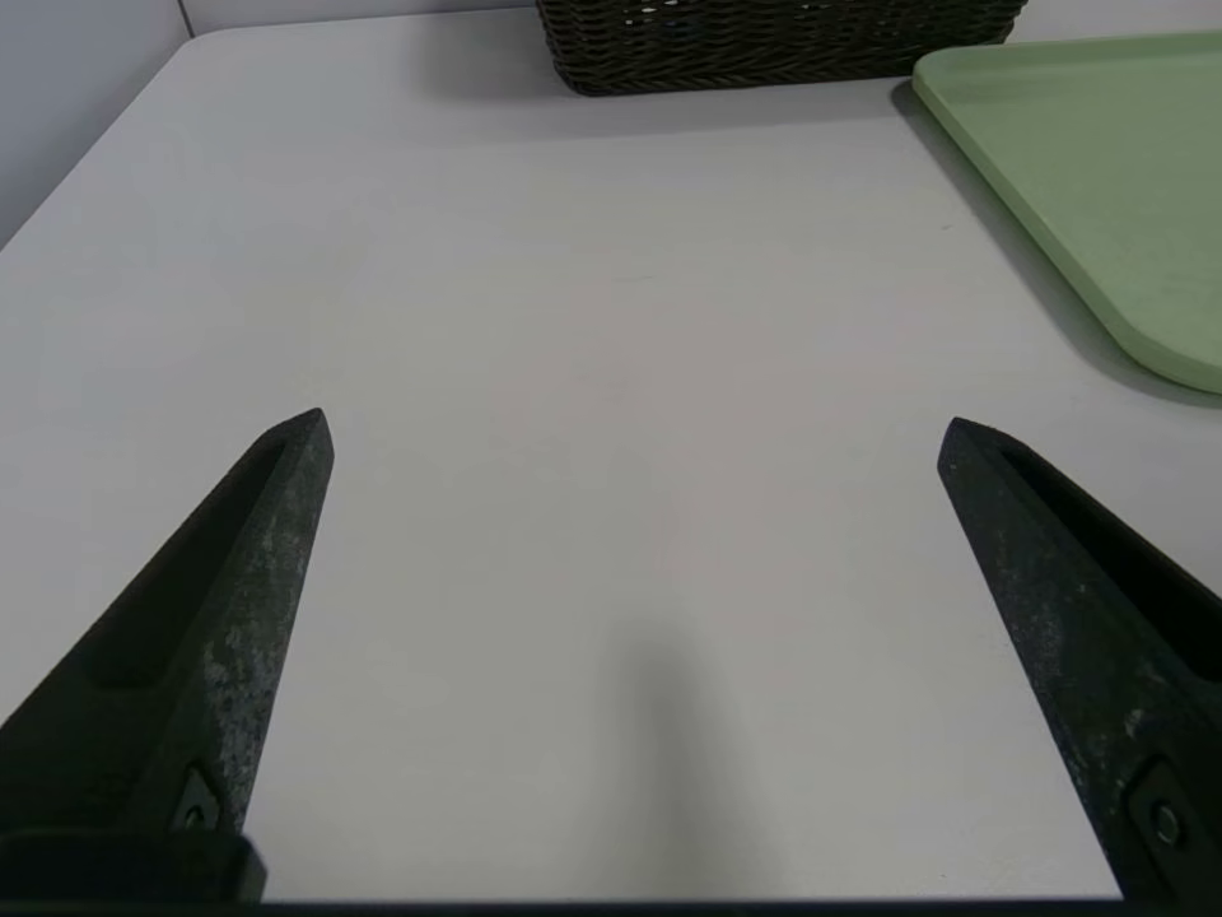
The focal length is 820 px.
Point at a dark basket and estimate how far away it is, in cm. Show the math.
Location: (635, 46)
Edges: (550, 47), (942, 47)
Size in pixels = 942 - 550 = 392 px
Actual size ~ 20.1 cm
Depth = focal length * actual size / size in pixels = 820 * 20.1 / 392 = 42.0 cm
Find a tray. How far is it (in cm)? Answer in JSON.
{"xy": [1178, 150], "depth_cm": 35.1}
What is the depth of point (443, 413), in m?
0.263
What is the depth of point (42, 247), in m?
0.357
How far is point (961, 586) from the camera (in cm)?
20.5
